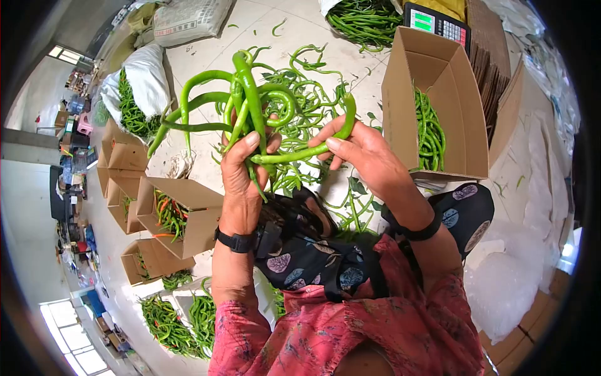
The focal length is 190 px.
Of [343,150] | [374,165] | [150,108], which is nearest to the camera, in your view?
[374,165]

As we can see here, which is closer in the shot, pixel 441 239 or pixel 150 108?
pixel 441 239

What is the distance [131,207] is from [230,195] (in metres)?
0.777

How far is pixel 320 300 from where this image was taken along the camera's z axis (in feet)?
1.173

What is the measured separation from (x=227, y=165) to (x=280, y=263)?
0.864 ft

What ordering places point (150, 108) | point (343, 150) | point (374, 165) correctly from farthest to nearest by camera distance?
point (150, 108) → point (343, 150) → point (374, 165)

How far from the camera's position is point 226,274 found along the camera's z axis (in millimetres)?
296

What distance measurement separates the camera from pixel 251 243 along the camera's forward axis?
31.0 centimetres

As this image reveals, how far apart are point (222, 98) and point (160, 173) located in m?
1.129

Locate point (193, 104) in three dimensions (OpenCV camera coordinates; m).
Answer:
(-0.124, -0.090, 0.202)

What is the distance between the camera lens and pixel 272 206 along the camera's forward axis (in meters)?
0.406

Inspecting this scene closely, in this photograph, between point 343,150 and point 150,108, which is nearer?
point 343,150

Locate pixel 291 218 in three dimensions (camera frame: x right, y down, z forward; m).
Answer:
(-0.005, 0.092, 0.424)

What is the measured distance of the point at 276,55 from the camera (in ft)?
2.776

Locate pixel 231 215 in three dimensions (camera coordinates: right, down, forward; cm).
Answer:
(-9.6, 6.0, 28.4)

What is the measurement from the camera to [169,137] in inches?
40.14

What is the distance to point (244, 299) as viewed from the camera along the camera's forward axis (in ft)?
0.945

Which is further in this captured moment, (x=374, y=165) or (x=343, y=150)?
(x=343, y=150)

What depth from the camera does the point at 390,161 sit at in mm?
200

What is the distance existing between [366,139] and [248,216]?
8.14 inches

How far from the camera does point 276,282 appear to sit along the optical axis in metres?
0.418

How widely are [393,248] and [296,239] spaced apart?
254 mm

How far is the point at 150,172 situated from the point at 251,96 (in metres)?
1.290
